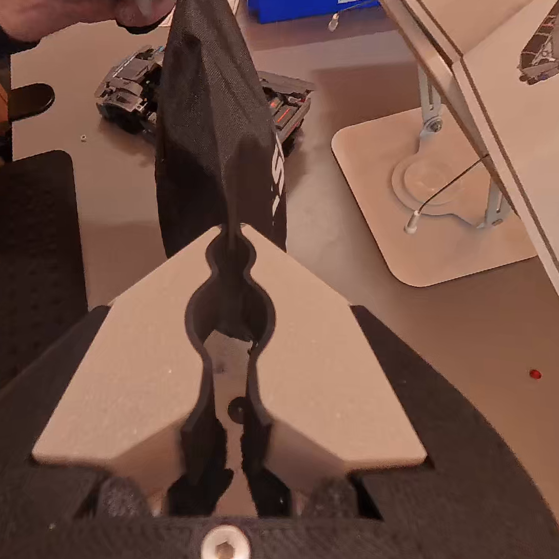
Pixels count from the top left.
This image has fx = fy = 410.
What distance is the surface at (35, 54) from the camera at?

60.1 centimeters

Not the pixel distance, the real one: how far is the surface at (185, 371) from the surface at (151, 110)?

50.3 centimeters

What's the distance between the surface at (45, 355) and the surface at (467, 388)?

39.9 centimeters

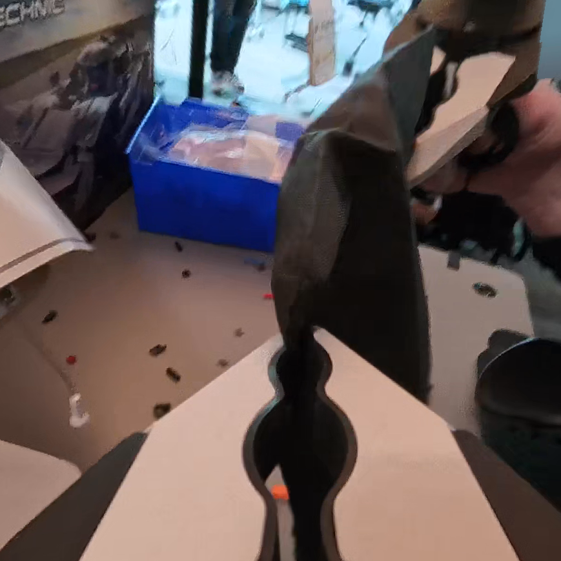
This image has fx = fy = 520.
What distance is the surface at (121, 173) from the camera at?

74.8 centimeters

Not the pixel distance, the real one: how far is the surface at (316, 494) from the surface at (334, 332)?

4.8 centimeters

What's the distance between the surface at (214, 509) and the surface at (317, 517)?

8.6 centimeters

